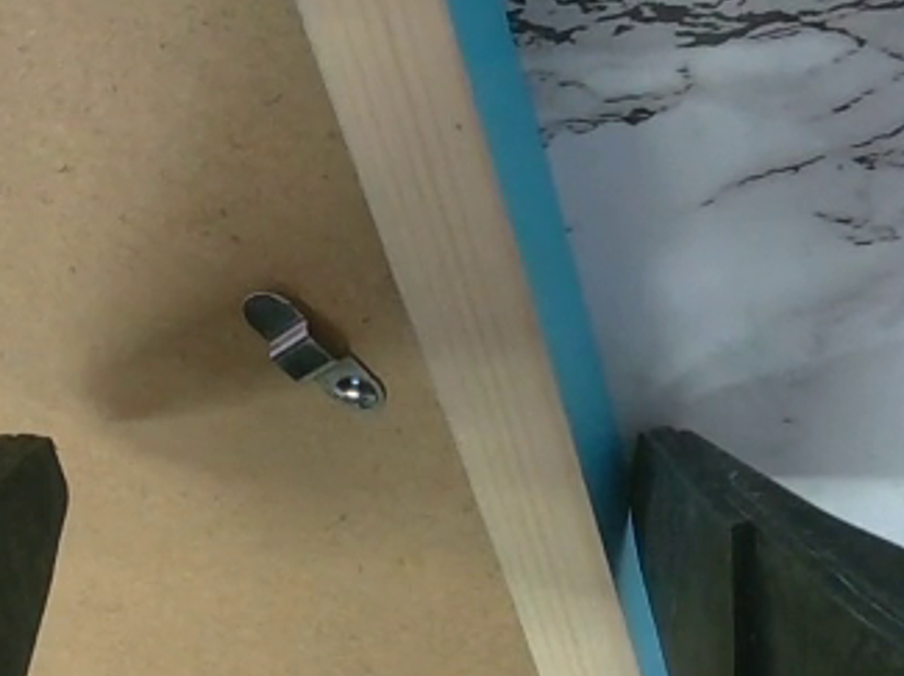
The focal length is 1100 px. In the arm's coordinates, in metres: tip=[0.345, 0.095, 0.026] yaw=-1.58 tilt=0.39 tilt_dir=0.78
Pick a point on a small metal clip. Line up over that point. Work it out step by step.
Small metal clip: at (304, 360)
Spot straight below the gripper: (355, 431)
Gap right in the image: about -0.006 m
Gap up in the image: about 0.013 m
Image right, in the arm's axes = (cos(yaw), sin(yaw)) = (cos(-1.58), sin(-1.58)) = (-0.009, -1.000)
Image up, in the arm's axes = (-sin(yaw), cos(yaw)) = (1.000, -0.009)
Move = gap right * image right + gap up * image up = -0.006 * (-0.009, -1.000) + 0.013 * (1.000, -0.009) = (0.013, 0.006) m
Goal = tip + move = (0.345, 0.095) + (0.013, 0.006) = (0.358, 0.101) m
Length of the move = sqrt(0.013^2 + 0.006^2) = 0.014 m
Lined up already (within 0.02 m)? 0.014 < 0.02, so yes
